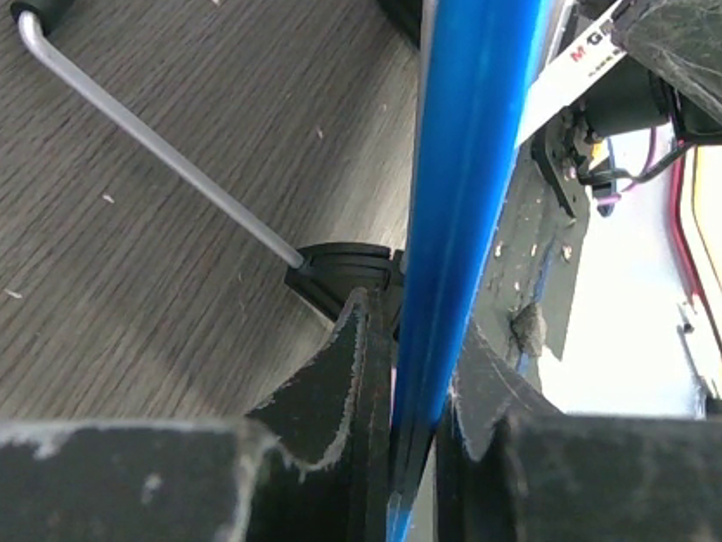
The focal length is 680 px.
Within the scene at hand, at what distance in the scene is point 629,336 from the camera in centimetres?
55.9

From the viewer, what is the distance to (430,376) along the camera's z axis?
0.272 ft

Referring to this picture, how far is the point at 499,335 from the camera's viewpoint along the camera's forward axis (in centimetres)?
36.5

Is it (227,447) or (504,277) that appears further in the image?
(504,277)

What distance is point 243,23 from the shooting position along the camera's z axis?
0.231 meters

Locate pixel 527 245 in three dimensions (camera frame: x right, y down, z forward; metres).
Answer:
(0.101, -0.016, 0.405)

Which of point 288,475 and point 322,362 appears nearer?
point 288,475

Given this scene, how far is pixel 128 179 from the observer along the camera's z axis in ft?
0.627

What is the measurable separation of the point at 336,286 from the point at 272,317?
23 millimetres

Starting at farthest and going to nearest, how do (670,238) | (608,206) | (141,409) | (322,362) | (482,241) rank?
(670,238)
(608,206)
(141,409)
(322,362)
(482,241)

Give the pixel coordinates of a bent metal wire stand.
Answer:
[144,134]

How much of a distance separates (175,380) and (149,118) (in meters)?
0.074

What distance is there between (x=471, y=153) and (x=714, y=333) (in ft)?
2.916

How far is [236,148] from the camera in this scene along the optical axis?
0.224 meters

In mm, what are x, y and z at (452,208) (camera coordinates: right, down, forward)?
(9, -6, 65)

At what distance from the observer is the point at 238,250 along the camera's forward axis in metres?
0.221

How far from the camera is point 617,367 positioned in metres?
0.522

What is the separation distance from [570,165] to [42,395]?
37.7 centimetres
